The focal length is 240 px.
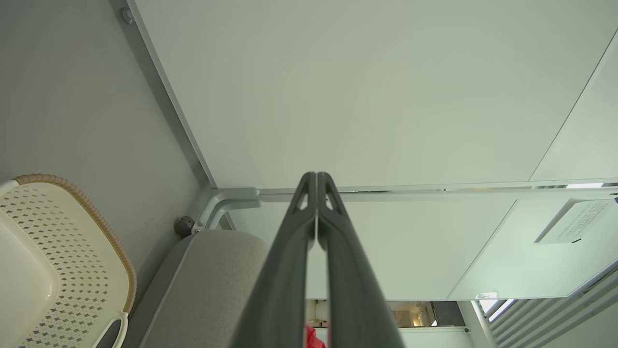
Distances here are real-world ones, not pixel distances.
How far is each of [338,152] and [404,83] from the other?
269 mm

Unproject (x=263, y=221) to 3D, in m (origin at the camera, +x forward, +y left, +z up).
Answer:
(0.977, 0.187, -0.226)

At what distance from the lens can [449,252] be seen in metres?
1.048

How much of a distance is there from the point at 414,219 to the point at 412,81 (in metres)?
0.555

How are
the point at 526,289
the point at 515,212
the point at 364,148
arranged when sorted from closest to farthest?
the point at 364,148 → the point at 515,212 → the point at 526,289

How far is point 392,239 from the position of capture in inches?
39.71

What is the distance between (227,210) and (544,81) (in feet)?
3.420

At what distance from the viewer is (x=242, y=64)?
1.955ft

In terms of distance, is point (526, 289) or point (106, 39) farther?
point (526, 289)

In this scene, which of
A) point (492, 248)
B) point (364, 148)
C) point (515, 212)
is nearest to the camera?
point (364, 148)

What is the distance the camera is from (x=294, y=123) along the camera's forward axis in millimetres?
694

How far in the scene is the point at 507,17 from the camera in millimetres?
496

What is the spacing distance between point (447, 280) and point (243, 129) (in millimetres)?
1251

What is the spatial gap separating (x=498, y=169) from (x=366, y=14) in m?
0.652

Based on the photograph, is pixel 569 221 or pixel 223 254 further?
pixel 569 221

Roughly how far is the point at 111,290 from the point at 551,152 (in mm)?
1182

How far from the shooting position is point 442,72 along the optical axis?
0.583 m

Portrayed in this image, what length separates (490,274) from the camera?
1.158 metres

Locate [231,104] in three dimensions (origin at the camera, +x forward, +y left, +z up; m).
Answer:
(0.665, 0.218, 0.176)

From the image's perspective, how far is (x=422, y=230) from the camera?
37.92 inches

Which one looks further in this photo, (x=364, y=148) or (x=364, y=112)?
(x=364, y=148)

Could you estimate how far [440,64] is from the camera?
0.572m

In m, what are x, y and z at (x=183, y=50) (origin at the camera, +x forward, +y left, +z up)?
(0.582, 0.316, 0.290)
